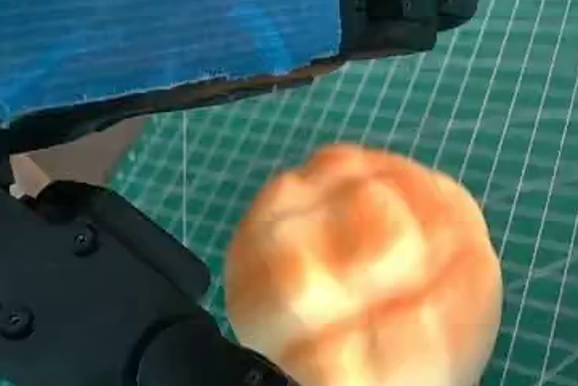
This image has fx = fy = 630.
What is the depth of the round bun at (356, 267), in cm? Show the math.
Real size ≈ 7.2 cm
Opposite edges: (263, 188), (481, 374)
Size in pixels = √((481 − 263)² + (374 − 188)²) = 287 px
Depth = focal length × real size ÷ size in pixels = 630 × 7.2 ÷ 287 = 15.8 cm
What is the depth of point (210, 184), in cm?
23.3
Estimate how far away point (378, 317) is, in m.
0.14
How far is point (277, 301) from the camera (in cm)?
14.5
